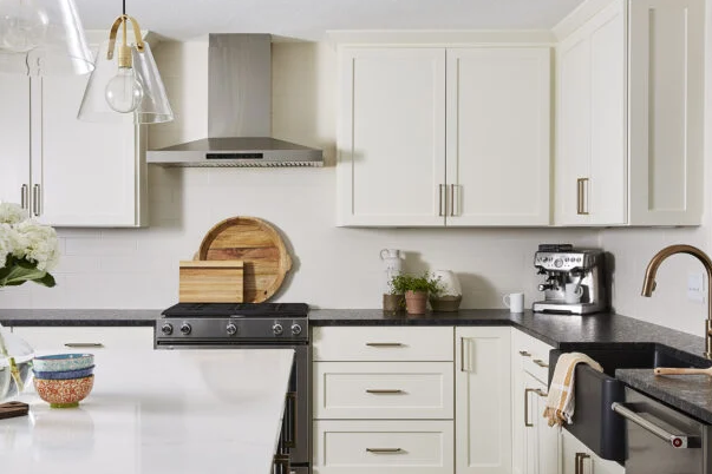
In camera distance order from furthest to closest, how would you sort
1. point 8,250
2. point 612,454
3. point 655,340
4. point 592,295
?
point 592,295 → point 655,340 → point 612,454 → point 8,250

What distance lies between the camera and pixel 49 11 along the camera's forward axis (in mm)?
1564

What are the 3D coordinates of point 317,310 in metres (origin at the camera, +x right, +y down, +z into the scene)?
(-0.21, 0.40, 4.61)

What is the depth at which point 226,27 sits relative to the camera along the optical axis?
4.32 metres

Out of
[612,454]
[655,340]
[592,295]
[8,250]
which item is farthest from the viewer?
[592,295]

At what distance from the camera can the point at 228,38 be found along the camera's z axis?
4.48 meters

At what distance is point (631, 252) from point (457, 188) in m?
0.90

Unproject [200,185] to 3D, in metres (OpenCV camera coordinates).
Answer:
(-0.87, -0.29, 4.67)

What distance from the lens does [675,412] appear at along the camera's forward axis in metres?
2.23

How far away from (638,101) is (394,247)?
5.53 ft

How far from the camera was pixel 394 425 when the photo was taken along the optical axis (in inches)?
165

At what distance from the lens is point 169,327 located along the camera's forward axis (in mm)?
4077

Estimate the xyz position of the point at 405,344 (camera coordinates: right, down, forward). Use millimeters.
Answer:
(243, 532, 4179)

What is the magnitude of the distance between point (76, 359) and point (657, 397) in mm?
1542

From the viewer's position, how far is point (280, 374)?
2.56 meters

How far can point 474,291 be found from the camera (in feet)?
15.6

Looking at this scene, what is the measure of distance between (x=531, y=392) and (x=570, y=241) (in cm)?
119

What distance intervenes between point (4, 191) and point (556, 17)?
2.93 meters

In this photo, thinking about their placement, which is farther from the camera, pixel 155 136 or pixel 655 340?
pixel 155 136

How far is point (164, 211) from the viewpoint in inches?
183

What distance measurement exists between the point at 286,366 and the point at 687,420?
1198 mm

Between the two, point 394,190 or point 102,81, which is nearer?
point 102,81

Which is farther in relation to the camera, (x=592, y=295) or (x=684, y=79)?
(x=592, y=295)
